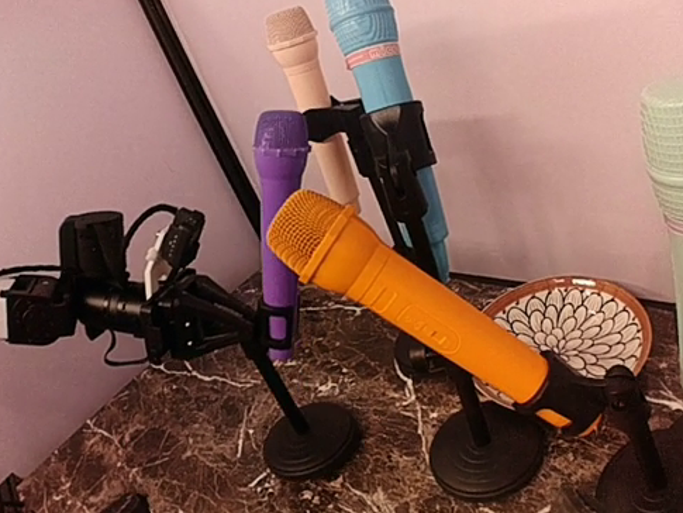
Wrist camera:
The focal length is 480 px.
* **the spot at (314, 68) depth value:** 43.8 centimeters
* **farther item, the spot at (279, 461) vs the spot at (314, 262):** the spot at (279, 461)
* **distance from camera to the spot at (425, 214):** 30.7 centimeters
* **the spot at (216, 42) camera range:** 78.1 centimeters
* **viewer distance to the spot at (335, 224):** 24.9 centimeters
* **estimated depth of the spot at (258, 68):** 75.1 centimeters
